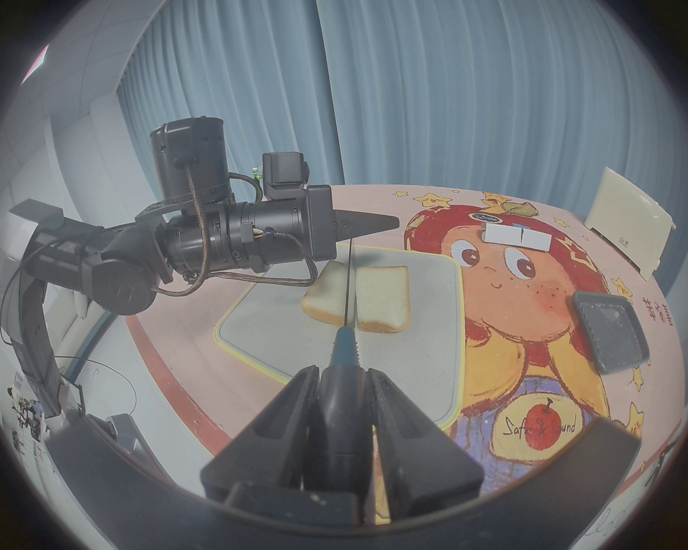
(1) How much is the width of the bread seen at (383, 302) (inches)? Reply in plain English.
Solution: A gripper closing on the bread seen at (383, 302) needs an opening of about 2.1 inches.
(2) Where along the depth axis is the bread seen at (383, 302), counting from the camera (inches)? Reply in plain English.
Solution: The scene depth at the bread seen at (383, 302) is 6.9 inches.
